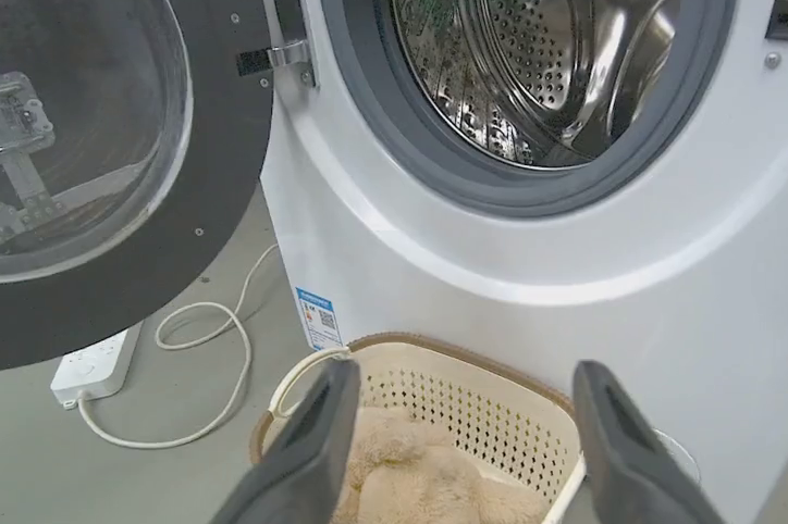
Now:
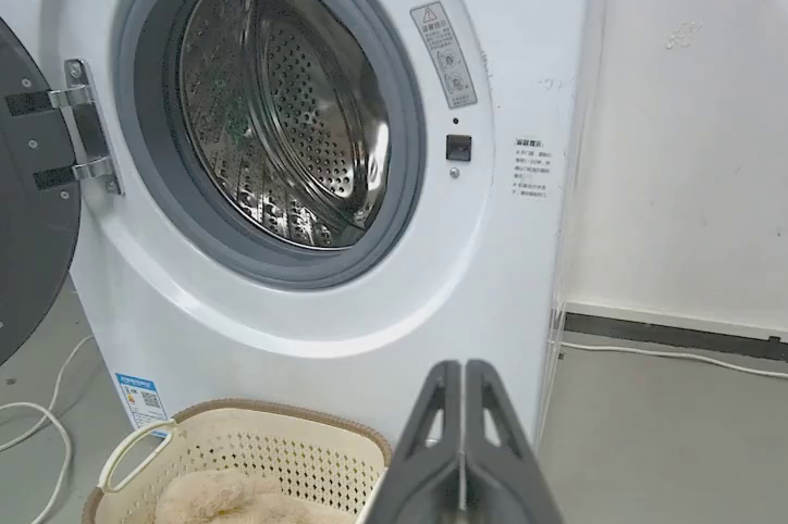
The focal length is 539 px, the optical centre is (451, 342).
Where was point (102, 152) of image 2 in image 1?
[299, 35]
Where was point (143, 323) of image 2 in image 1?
[327, 238]
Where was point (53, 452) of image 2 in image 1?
[235, 356]
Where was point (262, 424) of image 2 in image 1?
[439, 367]
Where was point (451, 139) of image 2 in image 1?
[780, 6]
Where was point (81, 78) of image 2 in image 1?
out of view
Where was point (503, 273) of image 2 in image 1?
out of view
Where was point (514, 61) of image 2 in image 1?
out of view
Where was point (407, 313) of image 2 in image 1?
[645, 262]
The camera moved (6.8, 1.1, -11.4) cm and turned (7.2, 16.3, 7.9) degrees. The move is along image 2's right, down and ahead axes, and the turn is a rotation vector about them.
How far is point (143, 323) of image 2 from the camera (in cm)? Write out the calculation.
Same point in image 1: (327, 238)
Lens distortion: small
With the camera's turn undone = (327, 238) rotated by (-7.2, -16.3, -7.9) degrees = (142, 330)
Shift in y = 330 - 323 = 7 px, too small to triangulate
Depth by eye ≈ 68.2 cm
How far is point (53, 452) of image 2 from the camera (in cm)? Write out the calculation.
Same point in image 1: (235, 356)
Lens distortion: too large to triangulate
Depth by eye ≈ 82.6 cm
